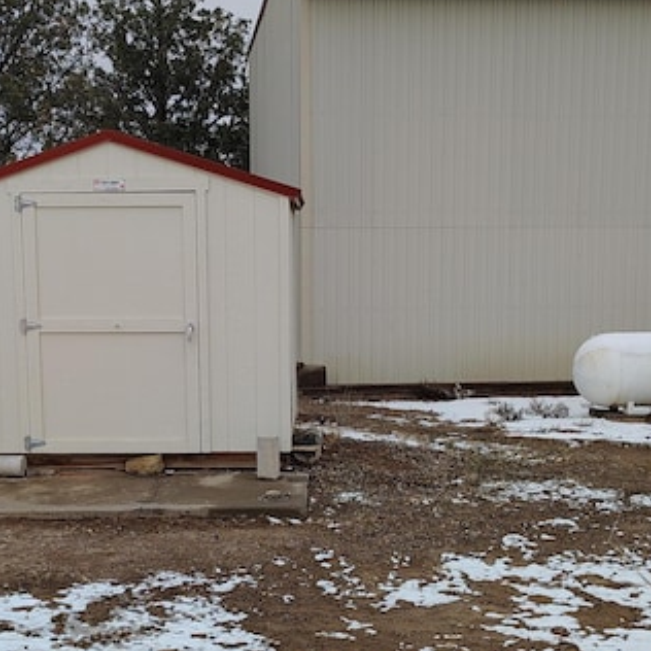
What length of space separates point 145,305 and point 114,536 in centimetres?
200

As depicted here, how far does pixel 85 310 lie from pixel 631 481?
4147 mm

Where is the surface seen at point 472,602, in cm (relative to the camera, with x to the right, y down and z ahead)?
(69, 130, 510)

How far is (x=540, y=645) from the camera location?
14.8 feet

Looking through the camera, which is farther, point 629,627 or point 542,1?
point 542,1

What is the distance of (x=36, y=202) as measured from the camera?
776 cm

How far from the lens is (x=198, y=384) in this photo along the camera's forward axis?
783cm

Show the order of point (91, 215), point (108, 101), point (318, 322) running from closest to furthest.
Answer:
1. point (91, 215)
2. point (318, 322)
3. point (108, 101)

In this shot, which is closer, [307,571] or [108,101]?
[307,571]

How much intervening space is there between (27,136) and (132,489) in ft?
41.8

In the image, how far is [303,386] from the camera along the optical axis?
43.8 ft

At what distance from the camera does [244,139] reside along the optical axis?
2239 cm

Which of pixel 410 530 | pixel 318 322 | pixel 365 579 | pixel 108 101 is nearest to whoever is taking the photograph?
pixel 365 579

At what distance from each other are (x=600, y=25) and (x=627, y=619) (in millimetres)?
10424

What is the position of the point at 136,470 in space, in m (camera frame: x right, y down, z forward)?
(-1.35, 1.04, 7.78)

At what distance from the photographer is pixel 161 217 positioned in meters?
7.77

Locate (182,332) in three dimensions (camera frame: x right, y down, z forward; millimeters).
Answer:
(-1017, 56, 7780)

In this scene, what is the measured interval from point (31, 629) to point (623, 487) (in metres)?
4.64

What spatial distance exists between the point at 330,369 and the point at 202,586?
8.31 metres

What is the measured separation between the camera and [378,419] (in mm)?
11239

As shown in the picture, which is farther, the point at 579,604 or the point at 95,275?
the point at 95,275

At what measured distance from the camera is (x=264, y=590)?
5289 millimetres

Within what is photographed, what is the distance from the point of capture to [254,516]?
22.2ft
